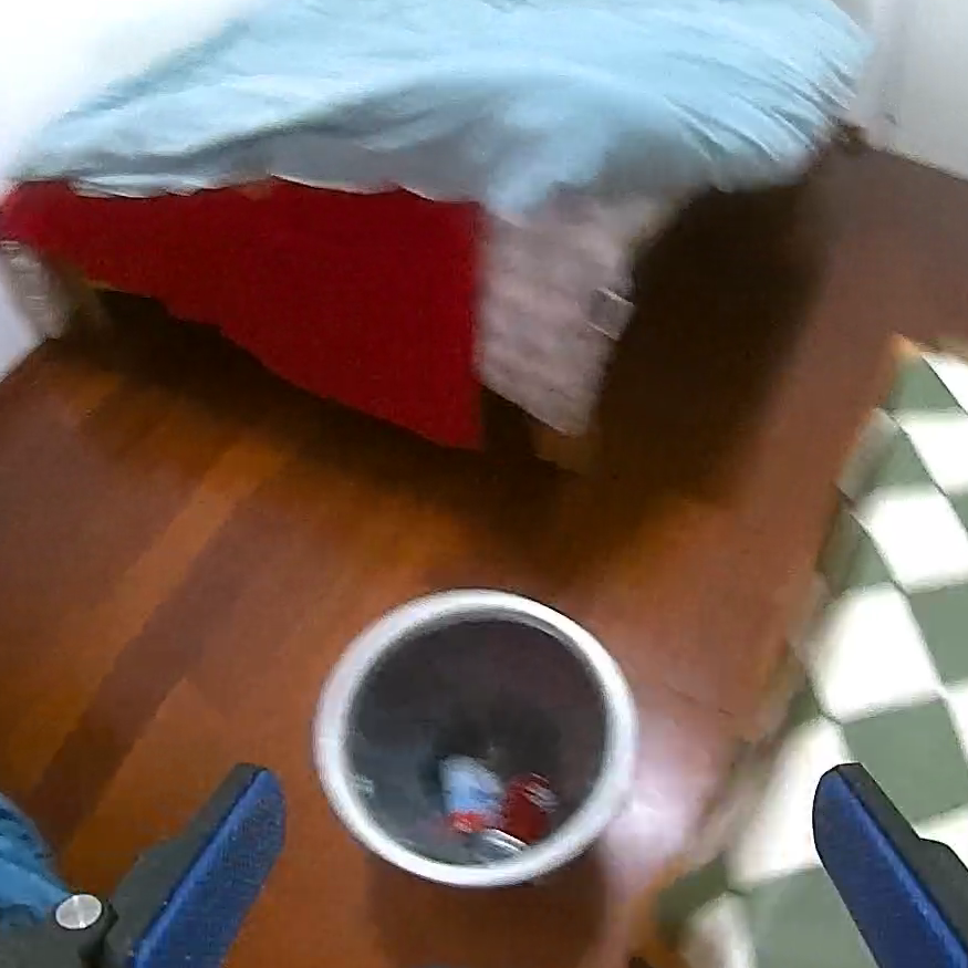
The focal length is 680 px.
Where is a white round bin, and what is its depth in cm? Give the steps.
Location: (477, 613)
Endpoints: (315, 703), (634, 774)
Apparent size = √((634 - 315)² + (774 - 703)²) = 327 px
Physical size ≈ 25.9 cm
Depth = focal length × physical size / apparent size = 680 × 25.9 / 327 = 53.9 cm
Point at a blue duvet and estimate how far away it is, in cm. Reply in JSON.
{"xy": [475, 80], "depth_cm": 54.0}
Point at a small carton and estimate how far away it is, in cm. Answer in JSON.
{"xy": [469, 782], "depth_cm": 71.0}
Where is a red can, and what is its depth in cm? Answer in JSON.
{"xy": [530, 801], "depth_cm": 67.3}
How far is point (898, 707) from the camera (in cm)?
34.2
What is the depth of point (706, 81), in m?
0.693
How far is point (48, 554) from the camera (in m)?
0.987
